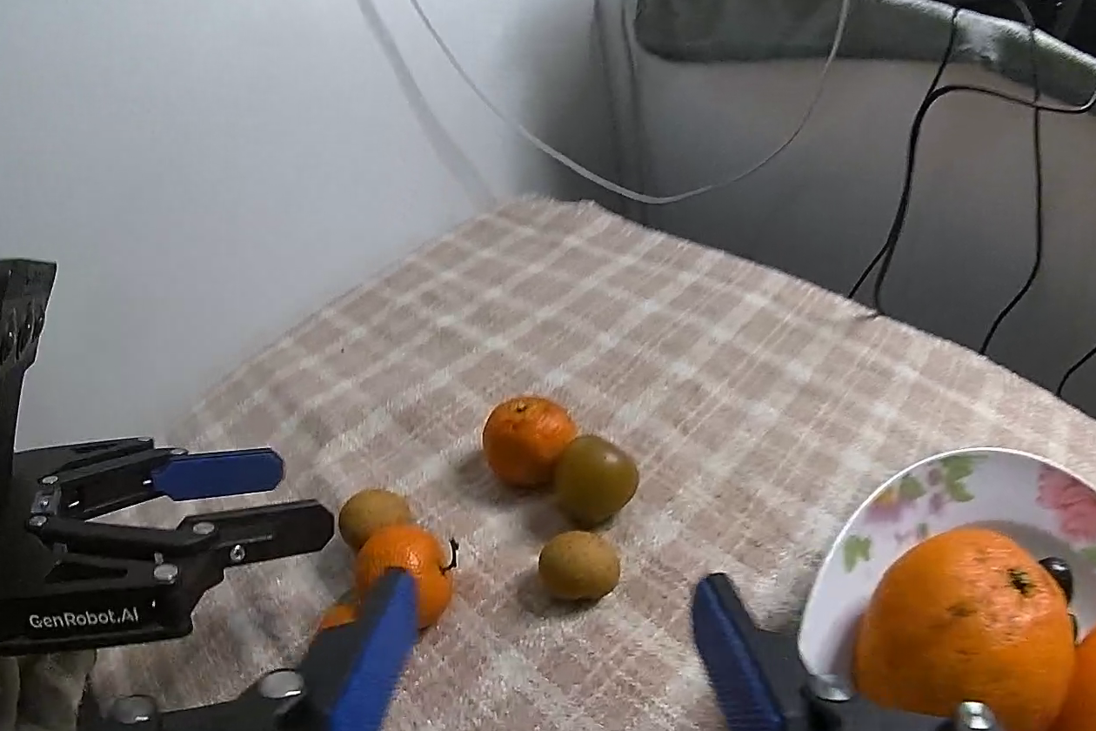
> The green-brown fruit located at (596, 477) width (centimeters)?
3.2 cm.
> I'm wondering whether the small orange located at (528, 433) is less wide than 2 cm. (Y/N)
N.
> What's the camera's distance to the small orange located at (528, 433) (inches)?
8.4 in.
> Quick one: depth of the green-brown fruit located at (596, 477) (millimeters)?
197 mm.
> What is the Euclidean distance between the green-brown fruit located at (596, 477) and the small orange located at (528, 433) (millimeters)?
34 mm.
